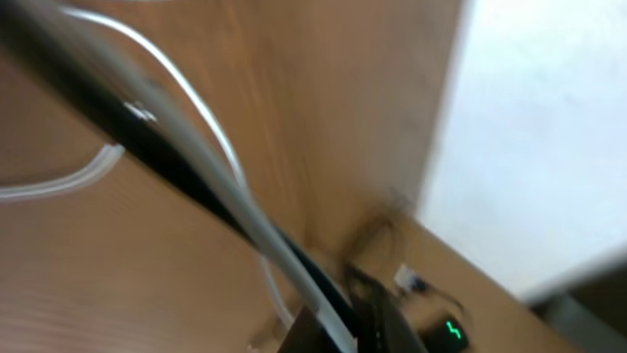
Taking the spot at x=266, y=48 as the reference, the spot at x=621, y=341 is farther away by 759 millimeters.
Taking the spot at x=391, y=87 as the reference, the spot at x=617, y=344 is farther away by 561 millimeters.
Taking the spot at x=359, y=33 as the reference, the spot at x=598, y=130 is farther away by 136 millimeters.
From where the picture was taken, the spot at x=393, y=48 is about 404 millimeters away.
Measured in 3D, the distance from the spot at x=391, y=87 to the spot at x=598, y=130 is 271 millimeters.
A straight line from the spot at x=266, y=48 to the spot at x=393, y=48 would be 181 millimeters long.
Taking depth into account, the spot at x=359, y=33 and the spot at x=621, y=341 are 1191 millimeters apart.
